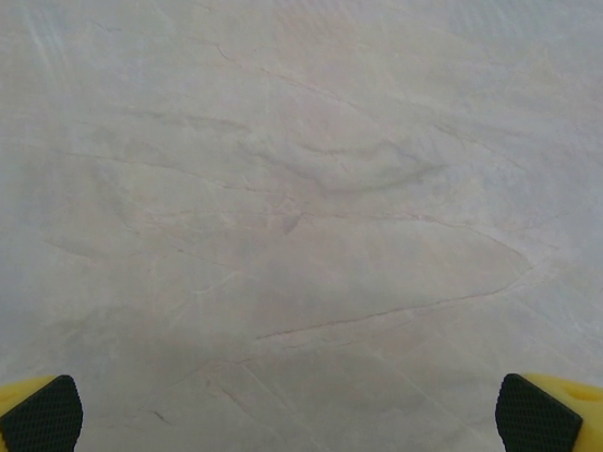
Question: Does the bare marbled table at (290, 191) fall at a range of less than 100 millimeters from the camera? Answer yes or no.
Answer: No.

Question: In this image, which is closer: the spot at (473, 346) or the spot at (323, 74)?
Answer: The spot at (473, 346).

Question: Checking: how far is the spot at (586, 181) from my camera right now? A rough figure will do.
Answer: 214 millimeters.

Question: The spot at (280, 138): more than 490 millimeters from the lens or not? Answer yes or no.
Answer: No.

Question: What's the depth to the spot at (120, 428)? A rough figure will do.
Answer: 129 millimeters.

